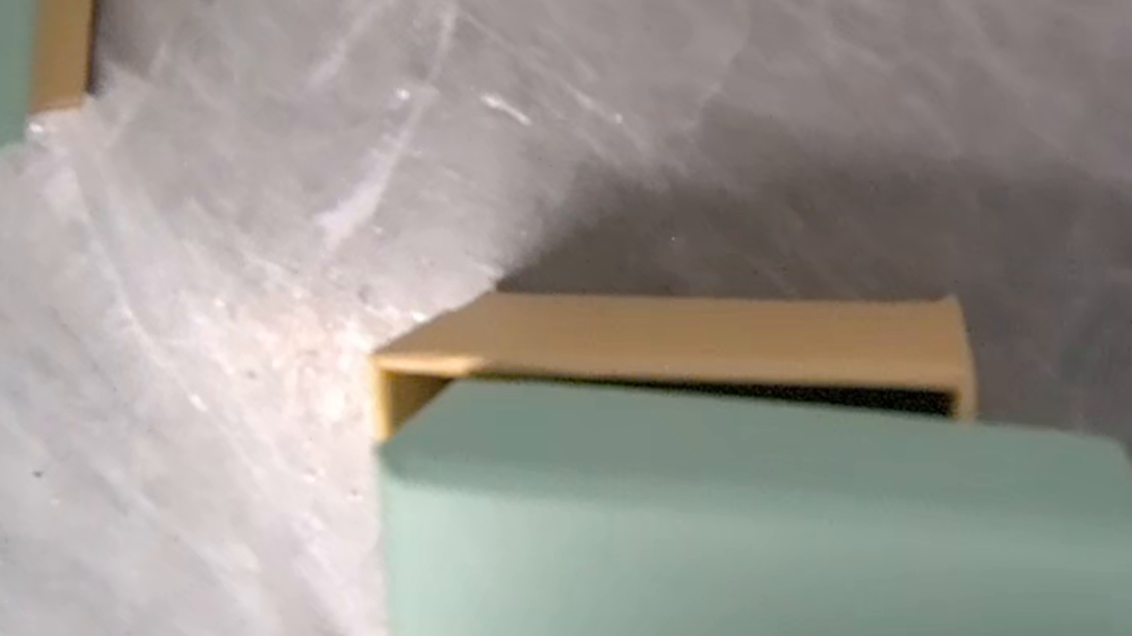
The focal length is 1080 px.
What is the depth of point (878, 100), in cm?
10.0
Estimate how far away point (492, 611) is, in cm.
7.2
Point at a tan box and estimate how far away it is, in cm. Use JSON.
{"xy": [911, 380], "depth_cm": 9.0}
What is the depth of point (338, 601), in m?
0.123
